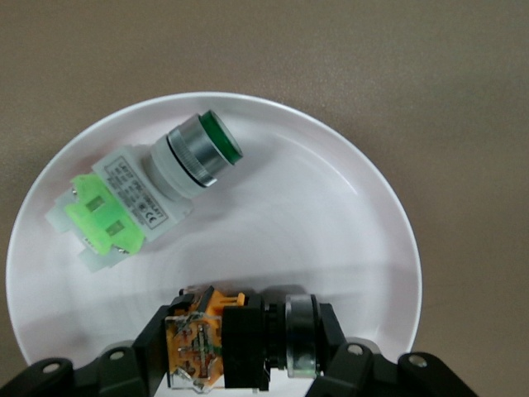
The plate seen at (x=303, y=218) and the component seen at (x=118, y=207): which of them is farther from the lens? the plate
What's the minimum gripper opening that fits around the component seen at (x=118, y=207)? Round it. 4 centimetres
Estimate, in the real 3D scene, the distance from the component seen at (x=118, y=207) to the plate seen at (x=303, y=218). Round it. 8 centimetres
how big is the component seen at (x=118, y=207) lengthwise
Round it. 8 centimetres
